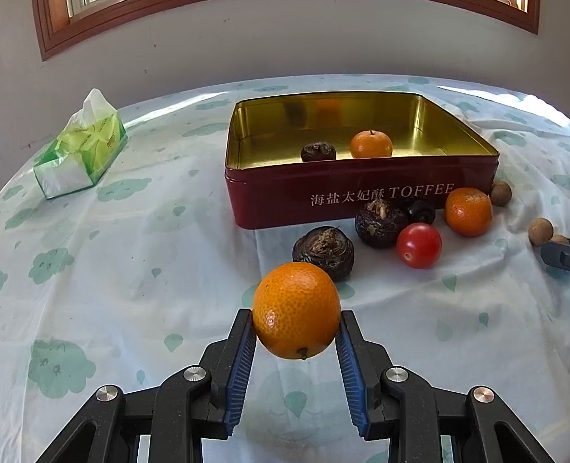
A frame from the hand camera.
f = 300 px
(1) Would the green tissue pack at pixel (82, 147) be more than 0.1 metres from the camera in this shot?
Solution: Yes.
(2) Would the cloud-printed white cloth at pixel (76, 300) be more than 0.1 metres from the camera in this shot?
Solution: Yes.
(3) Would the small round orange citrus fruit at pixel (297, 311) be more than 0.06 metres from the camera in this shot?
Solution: Yes.
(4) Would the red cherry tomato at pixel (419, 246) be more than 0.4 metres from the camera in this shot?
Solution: No.
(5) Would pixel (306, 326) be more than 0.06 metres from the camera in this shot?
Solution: Yes.
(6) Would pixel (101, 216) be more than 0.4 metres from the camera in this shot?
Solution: No.
